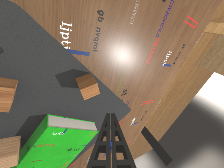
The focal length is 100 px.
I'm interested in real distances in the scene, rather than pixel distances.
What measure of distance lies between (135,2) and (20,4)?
16.9 cm

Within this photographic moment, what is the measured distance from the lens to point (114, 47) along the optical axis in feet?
0.676

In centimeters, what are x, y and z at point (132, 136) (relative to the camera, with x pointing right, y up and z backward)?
(10.8, -27.6, -52.9)

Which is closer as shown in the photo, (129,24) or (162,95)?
(129,24)

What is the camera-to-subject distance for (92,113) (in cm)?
28.5

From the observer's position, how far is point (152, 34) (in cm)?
23.3

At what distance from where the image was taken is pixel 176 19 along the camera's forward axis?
24.1 cm

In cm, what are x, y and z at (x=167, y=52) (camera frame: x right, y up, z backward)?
(15.9, 9.0, -29.2)

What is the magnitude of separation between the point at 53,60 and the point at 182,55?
37.2cm

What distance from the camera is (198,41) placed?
6.174 ft

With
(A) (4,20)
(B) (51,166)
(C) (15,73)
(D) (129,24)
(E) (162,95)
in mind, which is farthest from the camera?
(E) (162,95)

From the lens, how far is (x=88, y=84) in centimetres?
18.2

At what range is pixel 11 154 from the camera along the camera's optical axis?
0.610ft

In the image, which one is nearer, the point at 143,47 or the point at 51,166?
the point at 143,47

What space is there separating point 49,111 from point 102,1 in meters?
0.228

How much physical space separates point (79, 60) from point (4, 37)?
0.321ft

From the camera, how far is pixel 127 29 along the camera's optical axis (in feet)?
0.651
